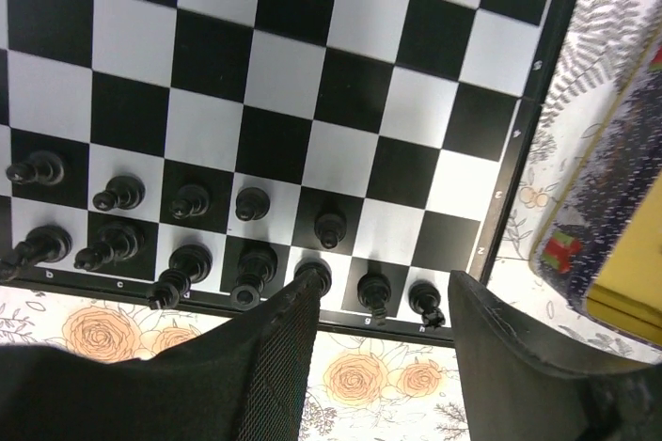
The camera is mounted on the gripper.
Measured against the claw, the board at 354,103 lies left.
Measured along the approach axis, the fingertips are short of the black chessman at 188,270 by 2.5 cm.
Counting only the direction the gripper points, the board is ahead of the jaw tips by 8.4 cm.
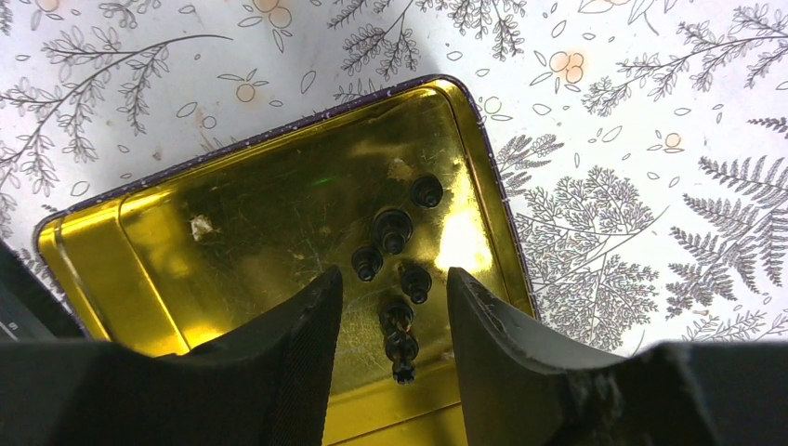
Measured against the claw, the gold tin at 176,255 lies left.
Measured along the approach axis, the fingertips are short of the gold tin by 3.4 cm.
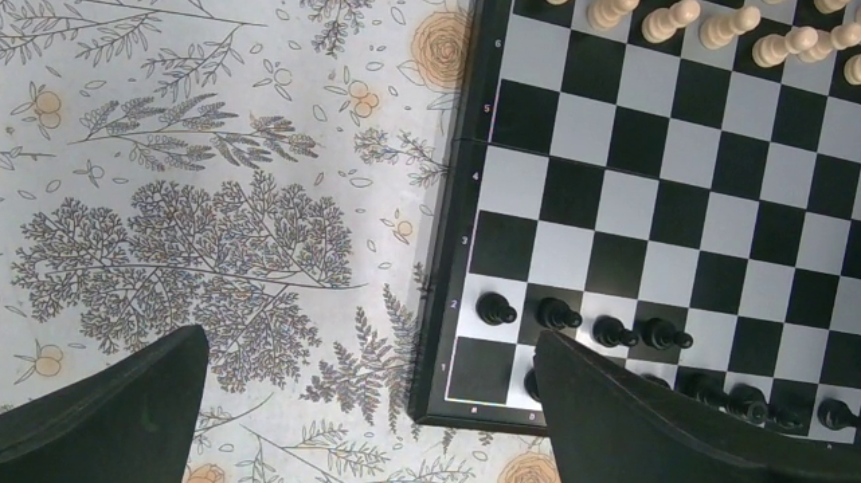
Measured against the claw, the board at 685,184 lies right.
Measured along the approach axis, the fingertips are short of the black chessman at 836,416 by 6.2 cm.
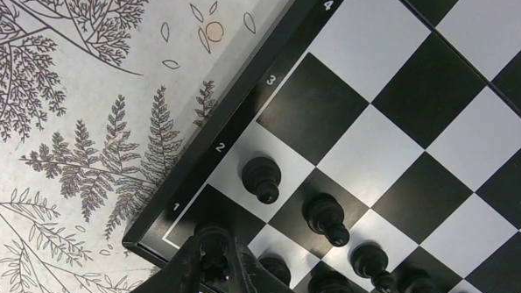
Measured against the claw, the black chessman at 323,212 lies right.
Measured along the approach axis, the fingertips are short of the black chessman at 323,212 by 1.3 cm.
